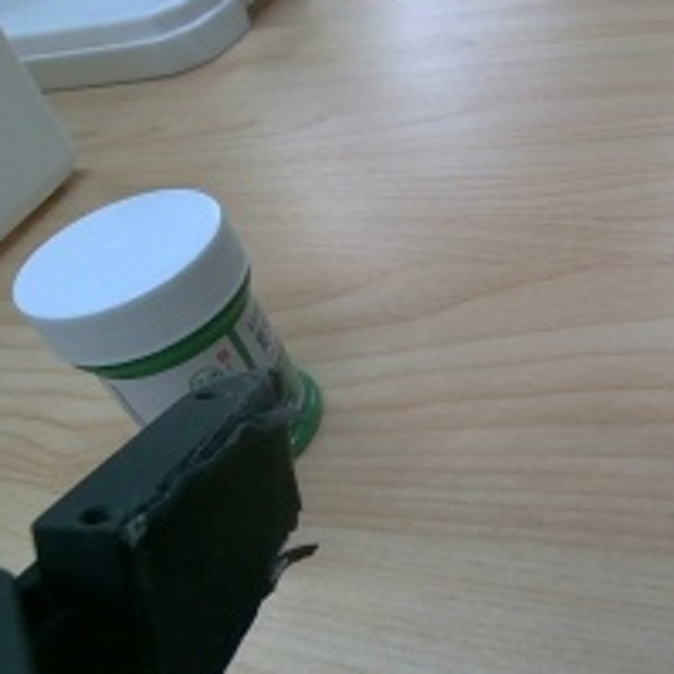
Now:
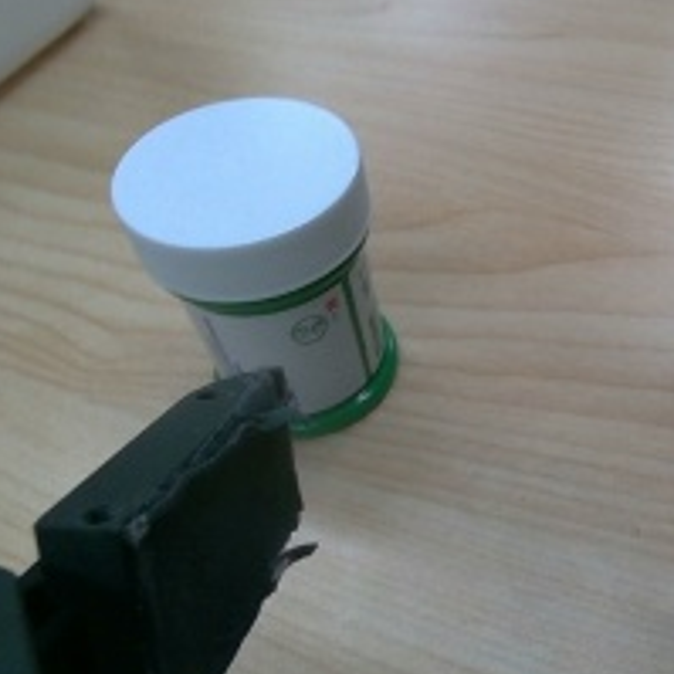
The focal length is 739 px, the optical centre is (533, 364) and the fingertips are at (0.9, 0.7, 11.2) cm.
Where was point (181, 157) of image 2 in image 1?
[76, 251]
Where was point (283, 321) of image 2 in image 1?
[180, 375]
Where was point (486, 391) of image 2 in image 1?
[401, 423]
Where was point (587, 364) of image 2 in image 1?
[497, 383]
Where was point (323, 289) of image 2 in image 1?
[211, 339]
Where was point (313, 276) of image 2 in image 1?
[196, 324]
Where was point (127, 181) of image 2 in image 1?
[28, 279]
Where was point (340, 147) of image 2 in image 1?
[207, 211]
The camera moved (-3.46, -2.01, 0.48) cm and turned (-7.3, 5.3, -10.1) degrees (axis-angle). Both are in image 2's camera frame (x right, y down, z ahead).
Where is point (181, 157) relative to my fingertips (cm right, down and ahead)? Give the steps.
Same point in image 1: (76, 251)
Lens distortion: small
With the camera's turn undone = (76, 251) rotated by (7.3, -5.3, 10.1) degrees = (-5, 48)
Disparity in x = -5 - 181 = -186 px
Pixels from centre = -5 - 533 = -538 px
Depth = (focal length * move right - pixels from centre * move ahead) / disparity = (739 * (-3.46) - (-538) * 0.48) / (-186) = (-2556.94 - (-258.24)) / (-186) = -2298.7 / (-186) = 12.4 cm
Right of the camera = (x - centre x) * depth / focal length = (181 - 533) * 12.4 / 739 = -5.9 cm
Down from the camera = (y - centre y) * depth / focal length = (157 - 364) * 12.4 / 739 = -3.5 cm
Offset = (right, down, depth) - fingertips = (-5.9, -3.5, 12.4) - (0.9, 0.7, 11.2) = (-6.8, -4.2, 1.2) cm
Would closing now pinch that exact spot? no
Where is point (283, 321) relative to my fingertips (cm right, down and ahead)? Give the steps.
Same point in image 1: (180, 375)
Lens distortion: small
With the camera's turn undone = (180, 375) rotated by (7.3, -5.3, 10.1) degrees = (100, 206)
Disparity in x = 100 - 283 = -183 px
Pixels from centre = 100 - 533 = -433 px
Depth = (focal length * move right - pixels from centre * move ahead) / disparity = (739 * (-3.46) - (-433) * 0.48) / (-183) = (-2556.94 - (-207.84)) / (-183) = -2349.1 / (-183) = 12.8 cm
Right of the camera = (x - centre x) * depth / focal length = (283 - 533) * 12.8 / 739 = -4.3 cm
Down from the camera = (y - centre y) * depth / focal length = (321 - 364) * 12.8 / 739 = -0.7 cm
Offset = (right, down, depth) - fingertips = (-4.3, -0.7, 12.8) - (0.9, 0.7, 11.2) = (-5.2, -1.4, 1.6) cm
Would closing now pinch that exact spot? no
